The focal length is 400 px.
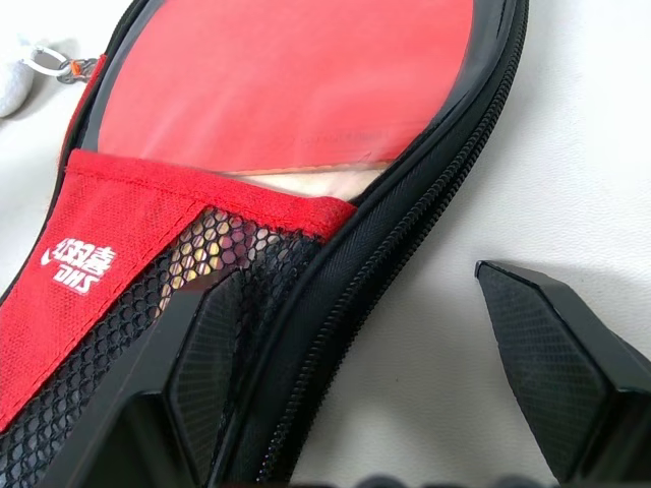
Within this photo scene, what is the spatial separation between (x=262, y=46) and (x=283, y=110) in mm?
32

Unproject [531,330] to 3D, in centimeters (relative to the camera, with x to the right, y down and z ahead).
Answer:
(4.1, 1.7, 7.7)

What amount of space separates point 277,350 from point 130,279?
56mm

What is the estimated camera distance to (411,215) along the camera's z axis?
96 mm

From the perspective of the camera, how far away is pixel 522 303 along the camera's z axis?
0.262 ft

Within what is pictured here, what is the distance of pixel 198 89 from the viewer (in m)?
0.14

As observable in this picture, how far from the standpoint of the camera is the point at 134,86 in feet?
0.53

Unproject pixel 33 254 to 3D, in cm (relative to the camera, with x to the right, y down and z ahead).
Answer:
(-10.2, 0.3, 14.0)

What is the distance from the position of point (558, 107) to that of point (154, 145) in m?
0.13

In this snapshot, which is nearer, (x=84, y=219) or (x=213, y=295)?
(x=213, y=295)

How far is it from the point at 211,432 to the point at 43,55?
0.26 m

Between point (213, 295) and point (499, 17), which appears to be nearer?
point (213, 295)

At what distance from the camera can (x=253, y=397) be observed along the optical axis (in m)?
0.09

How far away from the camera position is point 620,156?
10.2 cm

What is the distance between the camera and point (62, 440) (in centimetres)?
10.3

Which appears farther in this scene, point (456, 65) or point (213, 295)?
point (456, 65)

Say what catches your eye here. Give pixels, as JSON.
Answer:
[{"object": "white zipper charm", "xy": [12, 85]}]

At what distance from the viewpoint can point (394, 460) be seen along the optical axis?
9.3 cm
